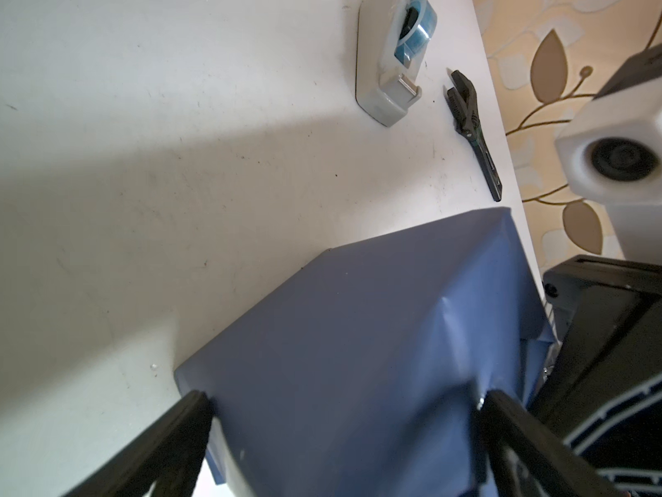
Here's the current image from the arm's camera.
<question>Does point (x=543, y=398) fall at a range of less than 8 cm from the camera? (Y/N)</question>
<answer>N</answer>
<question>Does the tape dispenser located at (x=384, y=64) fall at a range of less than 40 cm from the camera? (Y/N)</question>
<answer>Y</answer>
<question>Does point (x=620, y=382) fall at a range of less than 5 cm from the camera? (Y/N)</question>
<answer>N</answer>
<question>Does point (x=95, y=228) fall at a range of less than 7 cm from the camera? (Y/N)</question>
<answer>N</answer>
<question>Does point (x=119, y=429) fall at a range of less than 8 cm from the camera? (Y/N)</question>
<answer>N</answer>
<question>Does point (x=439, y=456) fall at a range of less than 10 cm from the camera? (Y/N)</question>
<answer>Y</answer>
